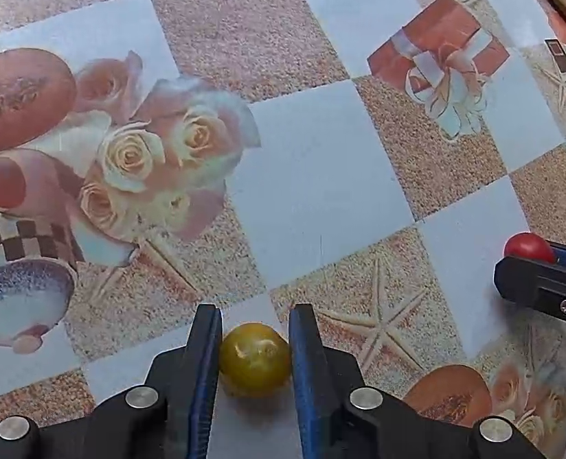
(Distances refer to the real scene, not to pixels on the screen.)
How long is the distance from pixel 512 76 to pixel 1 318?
26.3 centimetres

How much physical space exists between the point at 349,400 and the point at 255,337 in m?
0.04

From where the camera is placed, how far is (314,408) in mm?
77

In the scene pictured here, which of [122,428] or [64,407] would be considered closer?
[122,428]

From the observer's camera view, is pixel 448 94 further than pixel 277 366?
Yes

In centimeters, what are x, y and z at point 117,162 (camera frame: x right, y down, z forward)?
(-5.4, -2.2, 13.1)

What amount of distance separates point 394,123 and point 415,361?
96mm

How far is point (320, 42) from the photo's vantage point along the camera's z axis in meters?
0.17

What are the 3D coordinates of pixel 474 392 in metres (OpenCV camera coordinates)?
(0.081, 0.069, 0.156)

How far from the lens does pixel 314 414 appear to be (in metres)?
0.08

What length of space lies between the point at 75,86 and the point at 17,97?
2.2 cm

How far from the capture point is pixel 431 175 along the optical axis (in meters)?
0.17

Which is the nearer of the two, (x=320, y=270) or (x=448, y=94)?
(x=320, y=270)

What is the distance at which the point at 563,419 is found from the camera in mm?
165

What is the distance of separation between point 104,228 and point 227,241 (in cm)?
4.0

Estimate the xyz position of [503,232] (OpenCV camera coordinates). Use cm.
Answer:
(10.2, 0.2, 17.7)

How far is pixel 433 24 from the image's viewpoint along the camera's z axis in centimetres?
19.0

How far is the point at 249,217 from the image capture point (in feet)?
0.47

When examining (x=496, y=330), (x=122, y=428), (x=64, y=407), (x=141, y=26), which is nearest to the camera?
(x=122, y=428)

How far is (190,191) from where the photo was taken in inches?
5.40

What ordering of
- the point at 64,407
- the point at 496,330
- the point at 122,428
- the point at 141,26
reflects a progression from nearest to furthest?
the point at 122,428
the point at 64,407
the point at 141,26
the point at 496,330

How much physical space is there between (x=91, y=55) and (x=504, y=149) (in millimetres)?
190

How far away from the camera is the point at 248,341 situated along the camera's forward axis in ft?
0.38
